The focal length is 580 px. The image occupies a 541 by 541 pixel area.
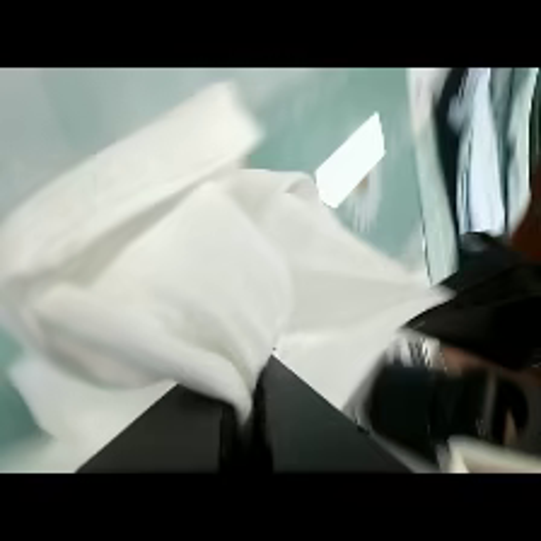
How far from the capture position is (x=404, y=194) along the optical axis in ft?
2.632

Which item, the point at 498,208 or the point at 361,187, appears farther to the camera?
the point at 498,208

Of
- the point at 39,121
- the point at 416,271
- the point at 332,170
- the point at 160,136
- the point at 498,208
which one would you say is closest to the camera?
the point at 39,121

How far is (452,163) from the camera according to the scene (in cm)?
95.6

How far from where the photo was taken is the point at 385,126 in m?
0.737

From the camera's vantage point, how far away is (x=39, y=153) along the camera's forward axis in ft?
1.132

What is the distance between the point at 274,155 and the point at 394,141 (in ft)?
0.931

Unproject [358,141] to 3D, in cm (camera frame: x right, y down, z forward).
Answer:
(12.4, -16.2, 67.9)

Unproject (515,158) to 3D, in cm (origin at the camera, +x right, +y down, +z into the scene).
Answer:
(51.1, -23.7, 112.6)

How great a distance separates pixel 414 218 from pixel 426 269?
9.3 cm

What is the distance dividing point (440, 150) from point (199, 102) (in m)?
0.571

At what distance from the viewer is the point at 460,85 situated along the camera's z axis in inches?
36.68

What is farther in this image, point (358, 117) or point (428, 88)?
point (428, 88)

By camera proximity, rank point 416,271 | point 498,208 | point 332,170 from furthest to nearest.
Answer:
point 498,208
point 416,271
point 332,170

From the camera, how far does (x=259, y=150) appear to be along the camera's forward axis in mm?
522

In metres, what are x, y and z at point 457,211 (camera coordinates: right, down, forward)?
(0.349, -0.117, 0.986)

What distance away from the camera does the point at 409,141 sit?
802 mm

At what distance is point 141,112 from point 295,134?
20.7cm

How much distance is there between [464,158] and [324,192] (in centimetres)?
46.7

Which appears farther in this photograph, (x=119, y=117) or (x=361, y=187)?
(x=361, y=187)

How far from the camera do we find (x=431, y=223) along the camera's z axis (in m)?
0.892

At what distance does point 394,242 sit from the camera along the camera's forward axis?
2.550 ft

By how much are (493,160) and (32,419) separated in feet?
3.245
